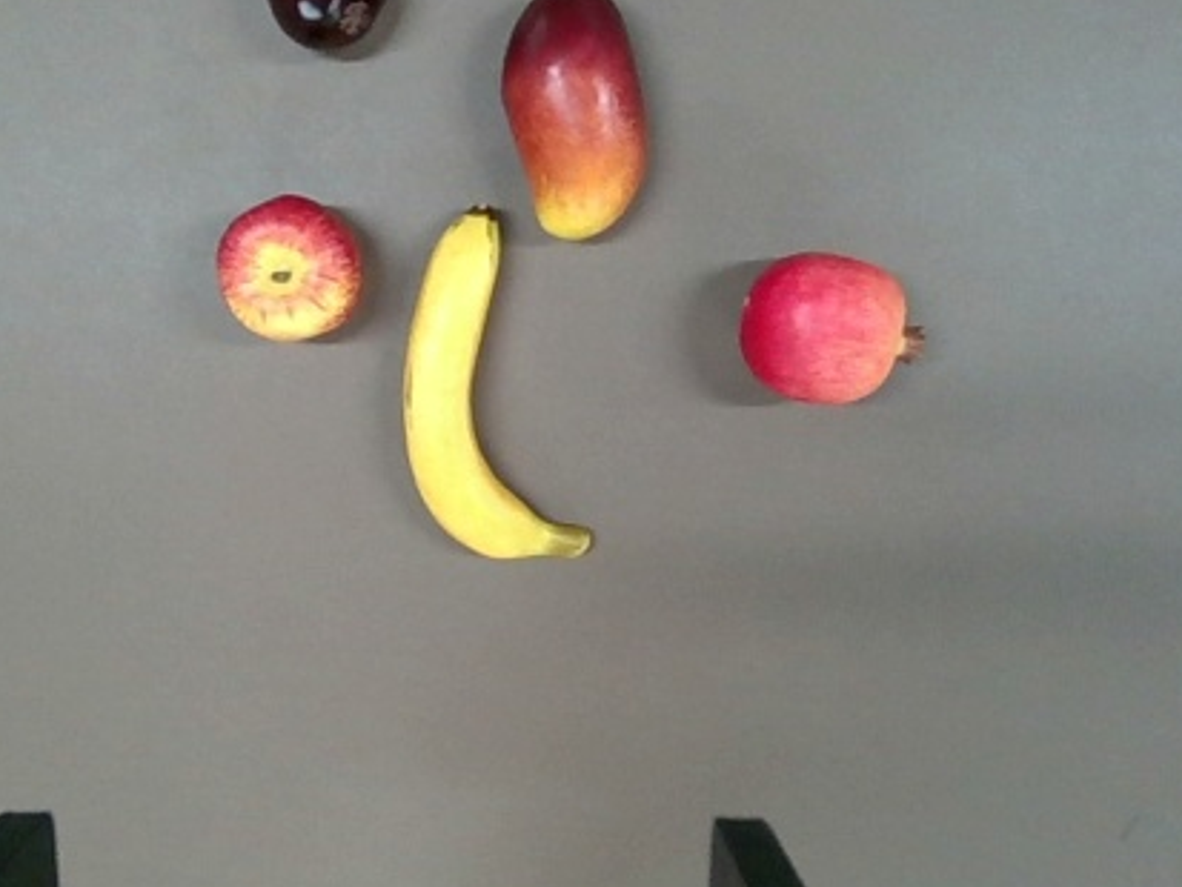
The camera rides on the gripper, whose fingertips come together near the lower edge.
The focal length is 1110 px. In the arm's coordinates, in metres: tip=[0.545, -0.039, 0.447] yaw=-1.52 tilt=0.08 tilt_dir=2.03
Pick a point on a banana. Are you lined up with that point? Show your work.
Banana: at (473, 502)
Spot straight below the gripper: (496, 472)
Offset right in the image ≈ -0.012 m
Offset up in the image ≈ -0.013 m
Image right, in the arm's axes = (cos(yaw), sin(yaw)) = (cos(-1.52), sin(-1.52)) = (0.051, -0.999)
Image up, in the arm's axes = (-sin(yaw), cos(yaw)) = (0.999, 0.051)
Move = offset right × image right + offset up × image up = -0.012 × (0.051, -0.999) + (-0.013) × (0.999, 0.051) = (-0.014, 0.011) m
New position = tip + move = (0.545, -0.039) + (-0.014, 0.011) = (0.531, -0.028) m
Length of the move = √((-0.014)² + 0.011²) = 0.018 m
Lined up (within 0.02 m)? 0.018 < 0.02, so yes
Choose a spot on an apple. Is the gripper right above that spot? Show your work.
Apple: at (287, 258)
Spot straight below the gripper: (496, 472)
Offset right in the image ≈ -0.098 m
Offset up in the image ≈ 0.113 m
Image right, in the arm's axes = (cos(yaw), sin(yaw)) = (cos(-1.52), sin(-1.52)) = (0.051, -0.999)
Image up, in the arm's axes = (-sin(yaw), cos(yaw)) = (0.999, 0.051)
Move = offset right × image right + offset up × image up = -0.098 × (0.051, -0.999) + 0.113 × (0.999, 0.051) = (0.108, 0.104) m
New position = tip + move = (0.545, -0.039) + (0.108, 0.104) = (0.653, 0.065) m
Length of the move = √(0.108² + 0.104²) = 0.150 m
Lined up (within 0.02 m)? 0.150 ≥ 0.02, so no
